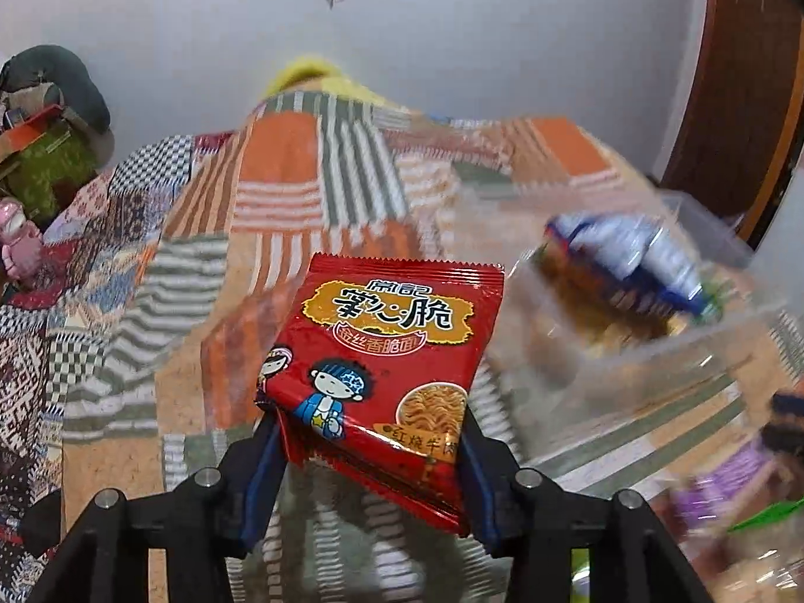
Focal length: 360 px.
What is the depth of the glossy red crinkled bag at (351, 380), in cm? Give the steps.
Real span: about 6.2 cm
Endpoints: (262, 367), (466, 398)
Span in pixels = sqrt((466 - 262)^2 + (398 - 367)^2) = 206 px
Distance from the camera = focal length * real span / span in pixels = 360 * 6.2 / 206 = 10.8 cm
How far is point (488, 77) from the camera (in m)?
1.24
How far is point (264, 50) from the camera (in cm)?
103.4
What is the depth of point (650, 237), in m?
0.14
